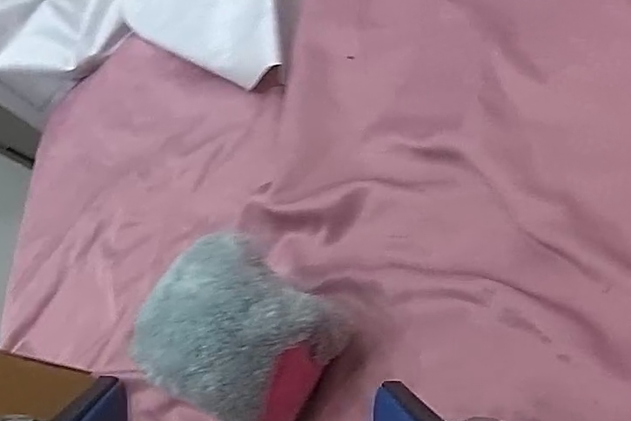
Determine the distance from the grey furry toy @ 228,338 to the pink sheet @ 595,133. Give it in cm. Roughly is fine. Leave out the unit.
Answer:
15
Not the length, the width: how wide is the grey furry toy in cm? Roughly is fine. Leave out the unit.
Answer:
7
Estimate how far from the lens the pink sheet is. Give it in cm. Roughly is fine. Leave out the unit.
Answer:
21
